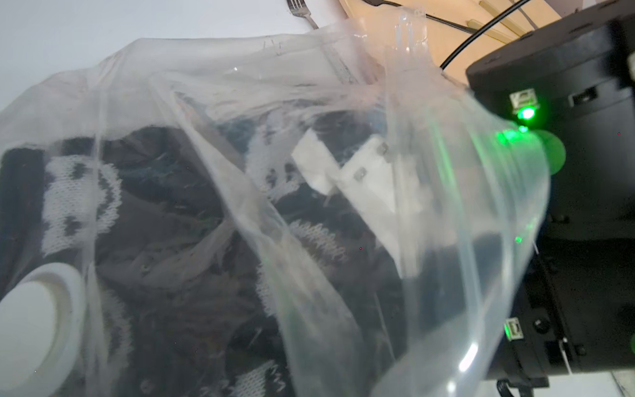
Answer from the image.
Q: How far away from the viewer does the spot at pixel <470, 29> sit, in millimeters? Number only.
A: 430
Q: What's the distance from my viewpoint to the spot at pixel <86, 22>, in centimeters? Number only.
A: 33.7
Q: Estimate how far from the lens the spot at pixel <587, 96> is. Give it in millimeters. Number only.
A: 80
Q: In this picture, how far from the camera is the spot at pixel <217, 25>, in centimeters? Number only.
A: 36.2
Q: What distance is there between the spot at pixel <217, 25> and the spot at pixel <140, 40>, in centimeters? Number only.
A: 8.0
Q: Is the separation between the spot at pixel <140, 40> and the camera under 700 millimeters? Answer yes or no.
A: Yes
